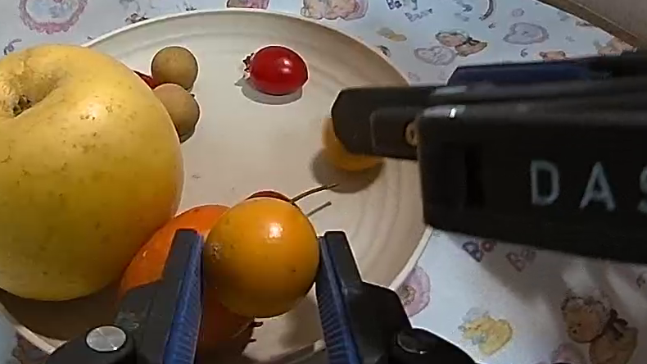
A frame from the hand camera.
Find the true width of the small orange fruit at pixel (263, 249). (Unit: cm) Answer in a sentence. Answer: The small orange fruit at pixel (263, 249) is approximately 2.8 cm in width.
Between the plate at pixel (254, 142) and the big yellow apple at pixel (58, 161), how far is it, in cm? Answer in a sentence. Answer: As the crow flies, the big yellow apple at pixel (58, 161) to the plate at pixel (254, 142) is 11.3 cm.
How much distance separates the camera from the big yellow apple at pixel (58, 161), in cm? Answer in a sentence. Answer: Looking through the camera, the big yellow apple at pixel (58, 161) is about 12.7 cm away.
How far does the camera sit from the small orange fruit at pixel (263, 249), in cm? Answer in a sentence. Answer: The range from the camera to the small orange fruit at pixel (263, 249) is 10.7 cm.
